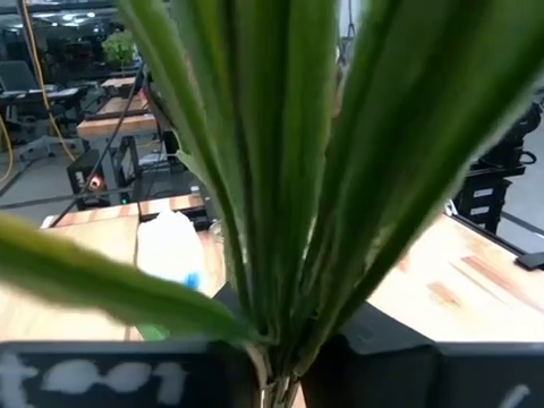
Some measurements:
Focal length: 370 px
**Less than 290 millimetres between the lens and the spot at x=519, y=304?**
no

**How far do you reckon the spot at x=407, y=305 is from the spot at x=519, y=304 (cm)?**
roughly 13.3 centimetres

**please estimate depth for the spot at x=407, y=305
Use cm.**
roughly 47.6 centimetres

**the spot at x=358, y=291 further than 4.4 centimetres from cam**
yes

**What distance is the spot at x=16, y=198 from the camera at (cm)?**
roughly 286.4 centimetres

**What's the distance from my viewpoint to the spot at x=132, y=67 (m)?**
roughly 2.342 metres

